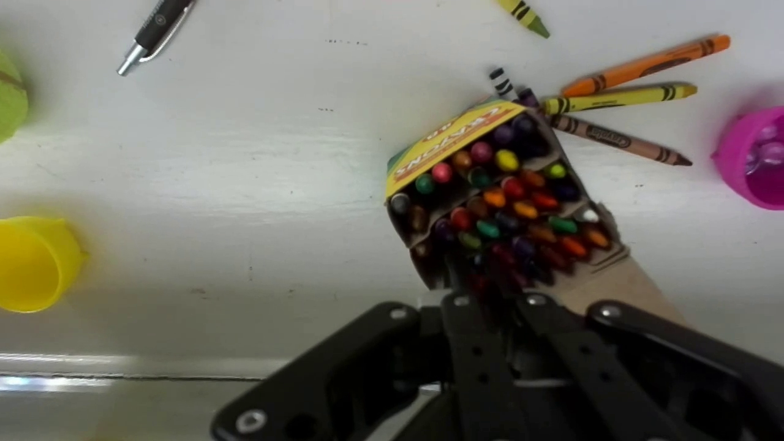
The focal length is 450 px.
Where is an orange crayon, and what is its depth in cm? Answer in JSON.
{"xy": [648, 64], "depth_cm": 25.3}
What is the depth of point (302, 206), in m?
0.29
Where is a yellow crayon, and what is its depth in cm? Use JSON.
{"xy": [622, 99], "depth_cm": 25.8}
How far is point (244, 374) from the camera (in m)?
0.33
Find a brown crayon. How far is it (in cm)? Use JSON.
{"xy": [622, 141], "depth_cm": 26.7}
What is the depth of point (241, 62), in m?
0.26
